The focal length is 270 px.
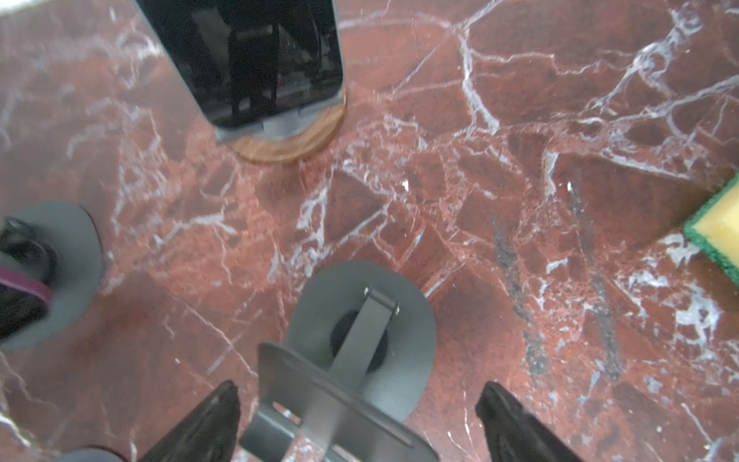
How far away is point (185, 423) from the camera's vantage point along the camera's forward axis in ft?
0.235

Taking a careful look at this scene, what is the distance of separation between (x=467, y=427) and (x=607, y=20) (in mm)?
275

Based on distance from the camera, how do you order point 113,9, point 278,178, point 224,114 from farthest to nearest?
point 113,9 > point 278,178 > point 224,114

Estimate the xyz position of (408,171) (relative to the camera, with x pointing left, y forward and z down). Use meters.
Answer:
(-0.025, 0.181, -0.036)

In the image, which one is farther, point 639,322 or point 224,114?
point 639,322

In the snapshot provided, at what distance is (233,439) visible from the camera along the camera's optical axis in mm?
88

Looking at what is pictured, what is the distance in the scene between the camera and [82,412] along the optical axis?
0.470 feet

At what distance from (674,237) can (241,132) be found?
25.7 centimetres

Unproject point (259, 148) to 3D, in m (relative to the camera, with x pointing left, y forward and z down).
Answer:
(0.070, 0.174, -0.049)

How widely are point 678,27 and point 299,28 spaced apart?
0.271 metres

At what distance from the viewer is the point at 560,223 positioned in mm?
175

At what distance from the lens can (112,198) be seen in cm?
17.2

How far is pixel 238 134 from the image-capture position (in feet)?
0.460

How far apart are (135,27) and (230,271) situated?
0.197 metres

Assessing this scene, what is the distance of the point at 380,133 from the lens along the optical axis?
0.613 feet

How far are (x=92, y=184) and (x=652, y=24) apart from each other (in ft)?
1.320

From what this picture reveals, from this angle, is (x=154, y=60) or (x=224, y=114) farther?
(x=154, y=60)

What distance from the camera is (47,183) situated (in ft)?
0.569

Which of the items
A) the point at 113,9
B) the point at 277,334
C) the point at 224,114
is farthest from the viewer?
the point at 113,9

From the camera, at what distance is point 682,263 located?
0.171 m

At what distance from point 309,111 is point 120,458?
0.658 ft

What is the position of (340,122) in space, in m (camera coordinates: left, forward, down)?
(0.020, 0.185, -0.068)

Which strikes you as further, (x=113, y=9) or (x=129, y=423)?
(x=113, y=9)
